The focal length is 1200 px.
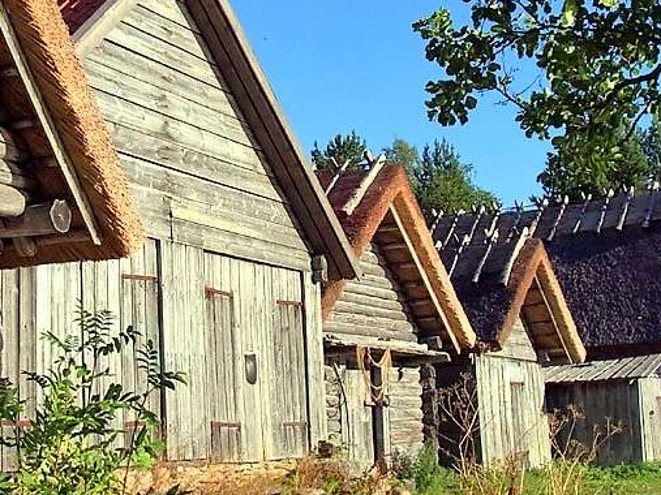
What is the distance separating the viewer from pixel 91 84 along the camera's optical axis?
10460 mm

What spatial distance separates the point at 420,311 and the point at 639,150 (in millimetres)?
36234

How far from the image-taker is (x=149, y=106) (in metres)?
11.3

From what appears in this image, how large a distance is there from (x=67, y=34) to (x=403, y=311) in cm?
1103

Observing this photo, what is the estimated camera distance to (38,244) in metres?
8.32

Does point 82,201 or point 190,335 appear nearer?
point 82,201

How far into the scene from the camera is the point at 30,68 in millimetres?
7752

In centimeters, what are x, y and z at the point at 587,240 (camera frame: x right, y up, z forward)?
(651, 19, 3061)

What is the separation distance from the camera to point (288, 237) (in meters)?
13.2

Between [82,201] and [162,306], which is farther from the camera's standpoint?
[162,306]

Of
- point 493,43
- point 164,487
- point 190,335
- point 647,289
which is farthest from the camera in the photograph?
point 647,289

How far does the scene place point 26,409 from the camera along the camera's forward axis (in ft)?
30.0

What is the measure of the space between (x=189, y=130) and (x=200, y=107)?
1.20 ft

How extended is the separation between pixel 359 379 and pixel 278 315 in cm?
442

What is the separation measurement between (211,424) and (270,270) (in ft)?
6.50

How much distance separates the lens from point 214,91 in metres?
12.4

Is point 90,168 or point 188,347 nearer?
point 90,168

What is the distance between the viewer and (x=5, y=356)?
911cm

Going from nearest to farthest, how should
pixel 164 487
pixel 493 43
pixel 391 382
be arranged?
pixel 493 43 → pixel 164 487 → pixel 391 382

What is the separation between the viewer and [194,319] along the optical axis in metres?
11.5

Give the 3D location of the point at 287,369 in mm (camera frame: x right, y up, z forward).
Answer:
(-463, -1303, 12909)

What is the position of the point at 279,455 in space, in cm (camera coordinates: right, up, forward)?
(-54, -218, 1270)

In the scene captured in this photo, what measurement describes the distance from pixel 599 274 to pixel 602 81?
23.7 meters
